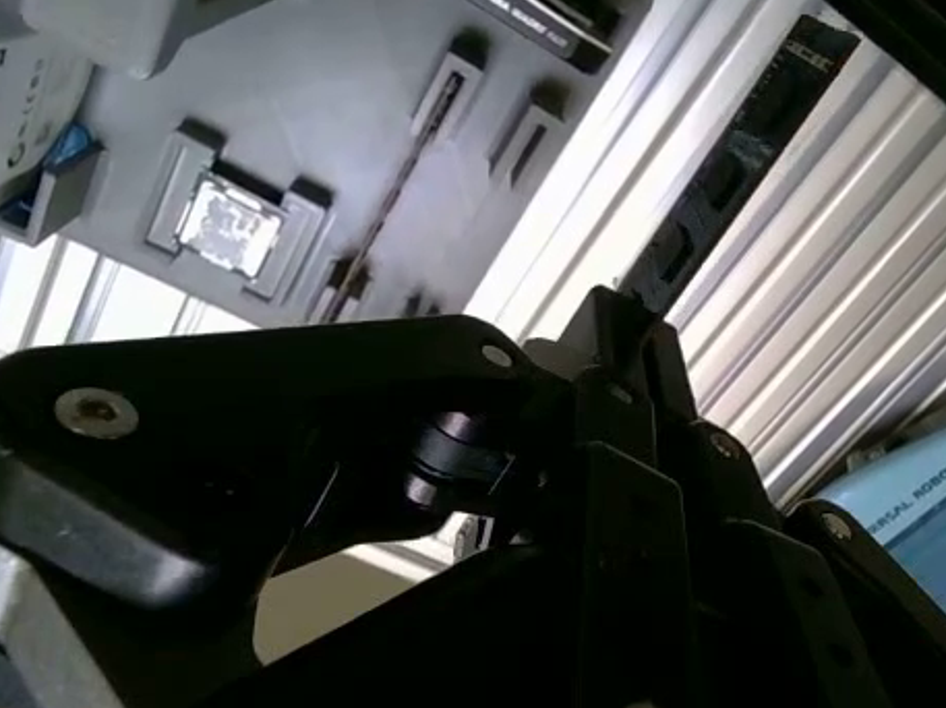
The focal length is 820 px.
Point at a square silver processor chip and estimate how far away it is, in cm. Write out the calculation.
Position in the image: (228, 224)
Opposite edges: (190, 207), (271, 248)
Span in pixels = sqrt((271 - 190)^2 + (248 - 207)^2) = 91 px
Real span: about 3.5 cm
Depth = focal length * real span / span in pixels = 820 * 3.5 / 91 = 31.5 cm
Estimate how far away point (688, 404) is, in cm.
13.2
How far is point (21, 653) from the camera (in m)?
0.07
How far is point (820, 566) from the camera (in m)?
0.10
